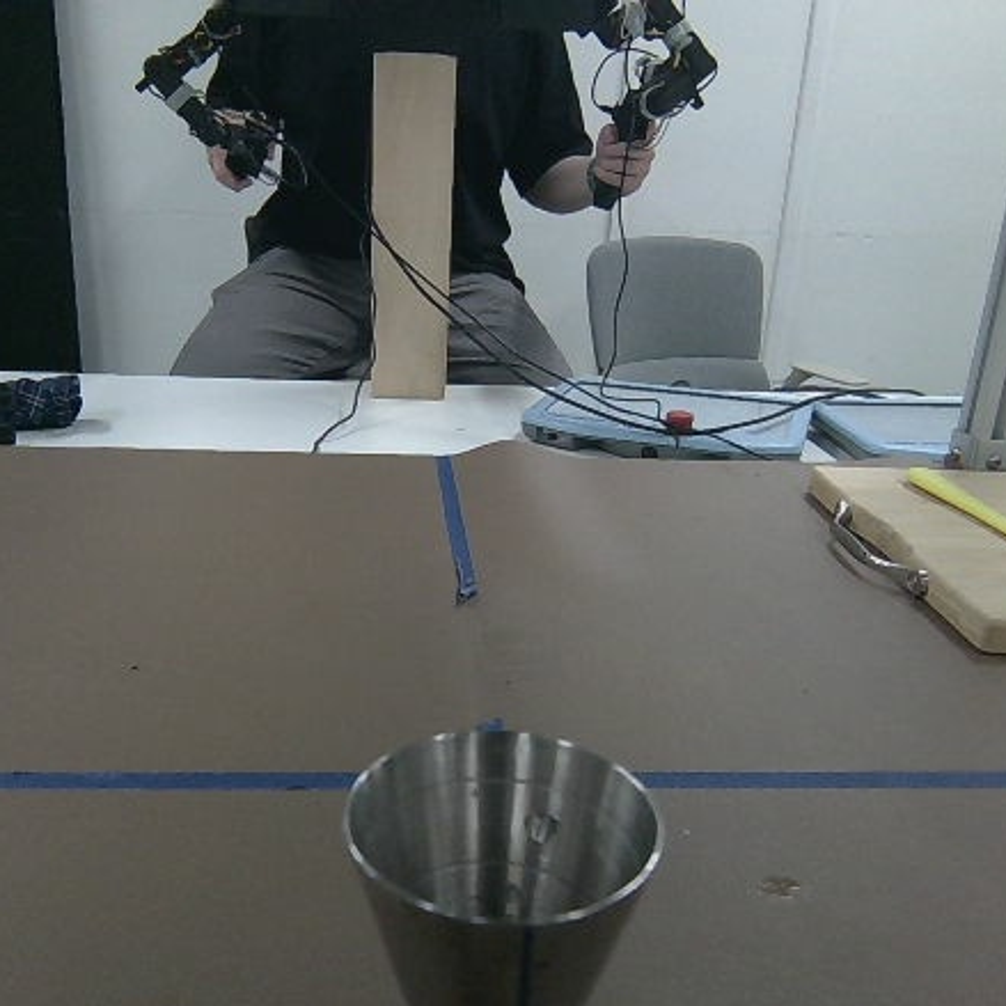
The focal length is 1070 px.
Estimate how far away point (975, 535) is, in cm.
57.7
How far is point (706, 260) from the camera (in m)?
2.209
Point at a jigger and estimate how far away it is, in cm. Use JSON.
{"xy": [505, 849], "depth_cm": 18.1}
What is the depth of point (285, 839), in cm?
34.1
